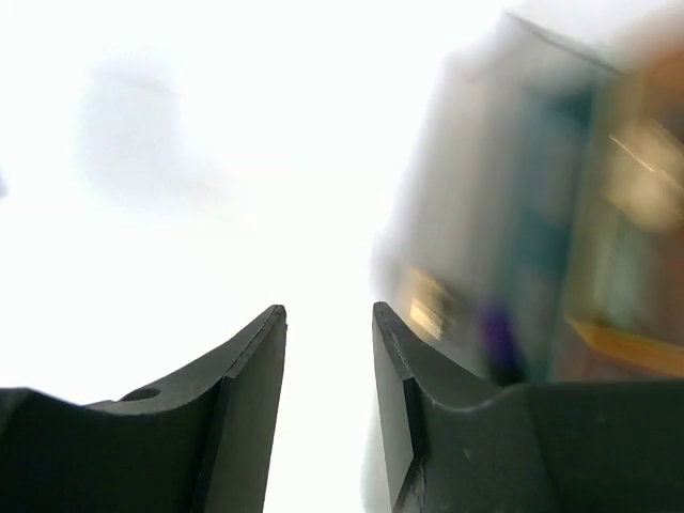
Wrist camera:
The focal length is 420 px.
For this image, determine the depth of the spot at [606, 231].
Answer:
0.248 m
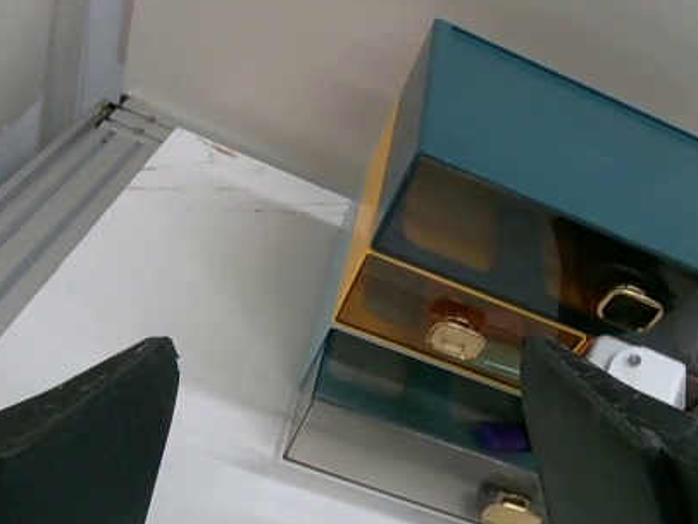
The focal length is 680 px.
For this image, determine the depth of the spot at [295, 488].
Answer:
0.465 m
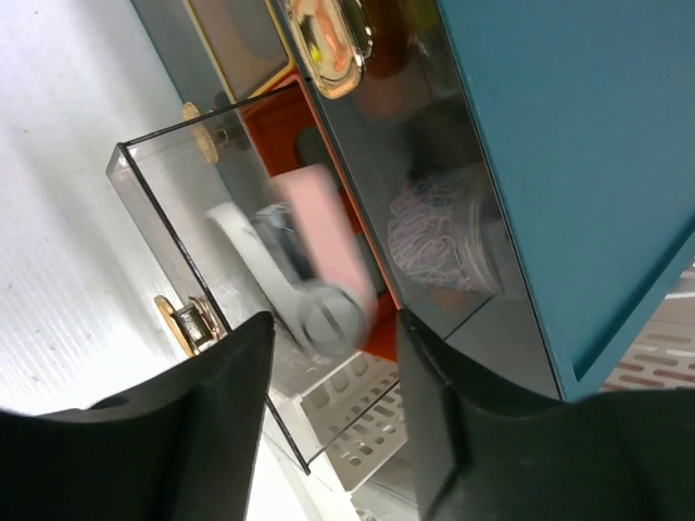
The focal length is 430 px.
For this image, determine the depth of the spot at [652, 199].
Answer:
0.202 m
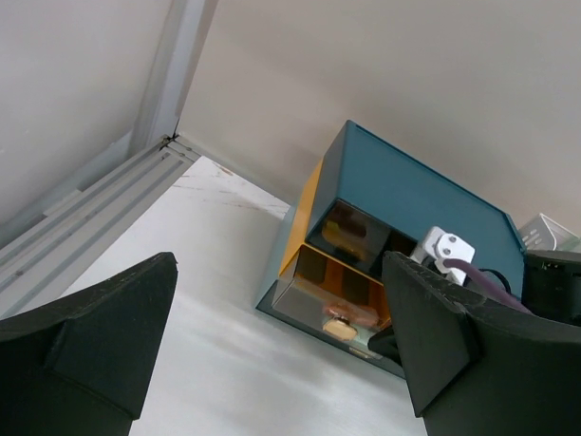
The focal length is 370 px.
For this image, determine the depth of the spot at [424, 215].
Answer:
0.474 m
